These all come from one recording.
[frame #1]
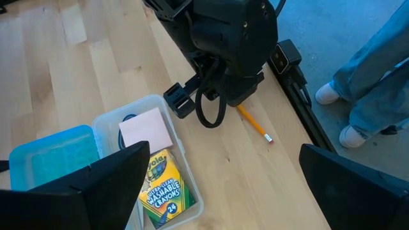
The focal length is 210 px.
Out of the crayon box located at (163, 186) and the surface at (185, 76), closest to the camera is the crayon box located at (163, 186).
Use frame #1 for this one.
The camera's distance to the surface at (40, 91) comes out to 43 centimetres.
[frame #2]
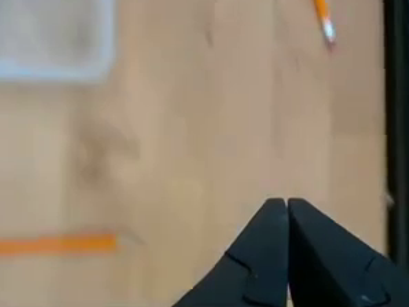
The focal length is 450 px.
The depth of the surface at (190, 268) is 31 centimetres.
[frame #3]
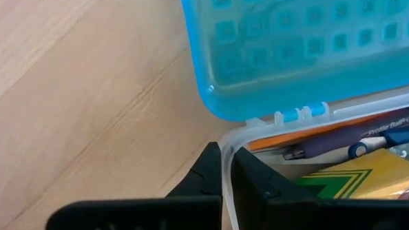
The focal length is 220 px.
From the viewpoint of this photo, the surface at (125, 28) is 12 centimetres away.
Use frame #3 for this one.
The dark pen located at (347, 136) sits 13 centimetres from the camera.
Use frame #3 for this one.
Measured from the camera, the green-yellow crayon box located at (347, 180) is 11 centimetres away.
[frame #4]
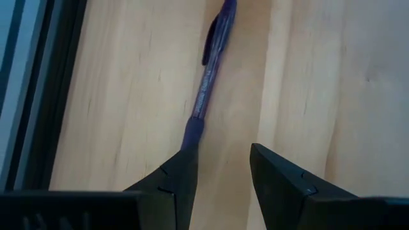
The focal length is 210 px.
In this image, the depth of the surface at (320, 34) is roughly 13 centimetres.
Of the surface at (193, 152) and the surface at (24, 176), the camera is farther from the surface at (24, 176).
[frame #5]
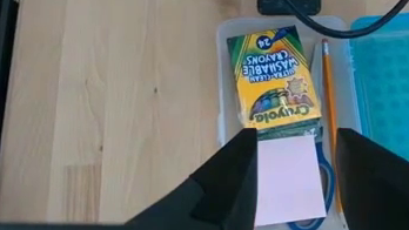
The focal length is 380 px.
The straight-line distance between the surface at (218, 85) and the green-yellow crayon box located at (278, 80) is 7 centimetres.
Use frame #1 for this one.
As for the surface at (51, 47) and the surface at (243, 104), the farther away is the surface at (51, 47).
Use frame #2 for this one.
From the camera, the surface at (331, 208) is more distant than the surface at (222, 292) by 27 centimetres.
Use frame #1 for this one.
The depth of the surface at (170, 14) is 19 centimetres.
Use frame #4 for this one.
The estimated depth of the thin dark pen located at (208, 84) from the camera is 13 centimetres.
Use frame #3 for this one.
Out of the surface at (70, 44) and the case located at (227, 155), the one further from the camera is the surface at (70, 44).
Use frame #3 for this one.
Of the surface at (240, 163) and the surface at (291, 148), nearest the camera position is the surface at (240, 163).
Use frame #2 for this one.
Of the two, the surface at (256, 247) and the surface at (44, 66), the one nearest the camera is the surface at (256, 247).
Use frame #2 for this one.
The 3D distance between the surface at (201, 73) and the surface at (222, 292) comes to 27 centimetres.
